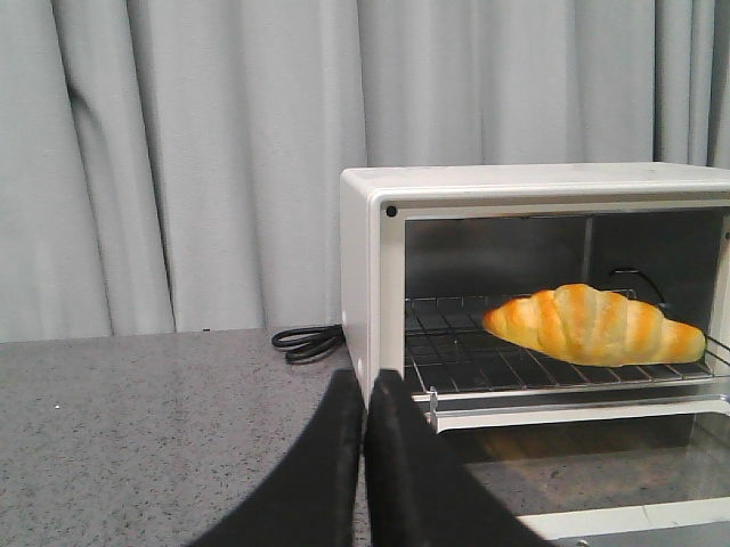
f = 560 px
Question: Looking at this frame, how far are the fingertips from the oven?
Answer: 0.385 m.

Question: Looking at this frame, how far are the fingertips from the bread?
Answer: 0.319 m.

